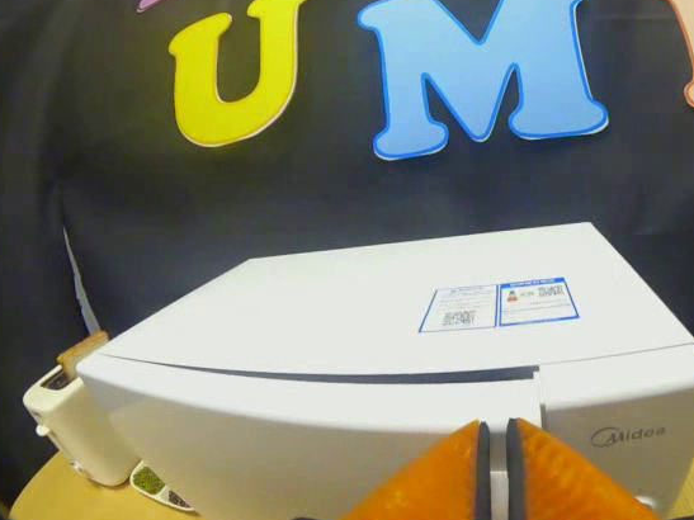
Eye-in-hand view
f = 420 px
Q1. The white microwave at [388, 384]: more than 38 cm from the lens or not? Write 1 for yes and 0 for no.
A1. 0

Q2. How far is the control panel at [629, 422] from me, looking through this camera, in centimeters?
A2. 12.0

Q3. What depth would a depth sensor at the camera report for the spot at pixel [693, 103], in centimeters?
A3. 39.3

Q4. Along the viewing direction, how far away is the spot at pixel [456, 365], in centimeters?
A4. 16.9

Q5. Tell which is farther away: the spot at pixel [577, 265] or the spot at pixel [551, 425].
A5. spot at pixel [577, 265]

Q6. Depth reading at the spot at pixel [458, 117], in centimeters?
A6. 53.4

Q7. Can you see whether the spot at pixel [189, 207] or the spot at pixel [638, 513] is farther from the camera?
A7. spot at pixel [189, 207]

